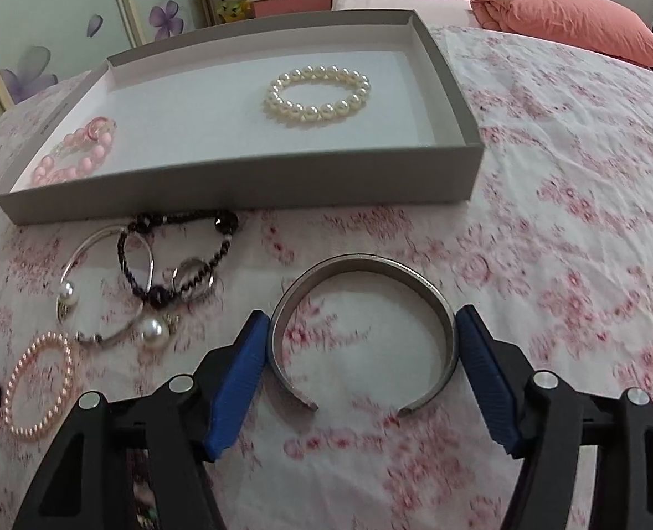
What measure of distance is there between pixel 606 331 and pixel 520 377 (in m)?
0.07

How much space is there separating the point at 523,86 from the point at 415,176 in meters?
0.16

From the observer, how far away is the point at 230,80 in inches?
9.46

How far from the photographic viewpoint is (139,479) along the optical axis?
0.10 metres

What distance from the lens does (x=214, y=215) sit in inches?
6.35

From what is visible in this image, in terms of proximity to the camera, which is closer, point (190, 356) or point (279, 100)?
point (190, 356)

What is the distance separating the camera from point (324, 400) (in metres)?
0.11

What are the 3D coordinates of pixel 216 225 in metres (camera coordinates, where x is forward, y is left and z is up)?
(0.153, 0.051, 0.017)

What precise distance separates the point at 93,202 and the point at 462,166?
19.0 centimetres

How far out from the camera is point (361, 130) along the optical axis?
186mm

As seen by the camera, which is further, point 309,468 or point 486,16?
point 486,16

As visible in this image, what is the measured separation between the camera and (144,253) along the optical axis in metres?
0.16

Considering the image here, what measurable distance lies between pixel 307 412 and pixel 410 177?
10.1 cm

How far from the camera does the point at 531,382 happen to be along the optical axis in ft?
0.23

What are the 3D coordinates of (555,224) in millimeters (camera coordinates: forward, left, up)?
(138, -110, 17)

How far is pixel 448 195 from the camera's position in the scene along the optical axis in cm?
14.6

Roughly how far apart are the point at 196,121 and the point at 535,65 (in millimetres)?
295

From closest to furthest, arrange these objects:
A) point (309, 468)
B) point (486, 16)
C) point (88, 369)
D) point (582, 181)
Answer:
point (309, 468) → point (88, 369) → point (582, 181) → point (486, 16)

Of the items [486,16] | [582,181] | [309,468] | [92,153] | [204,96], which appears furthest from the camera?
[486,16]

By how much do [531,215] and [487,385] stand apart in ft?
0.33

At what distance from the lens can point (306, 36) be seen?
10.01 inches

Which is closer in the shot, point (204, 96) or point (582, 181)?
point (582, 181)

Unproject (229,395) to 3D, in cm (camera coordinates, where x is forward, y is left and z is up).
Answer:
(8.5, 2.7, -3.5)
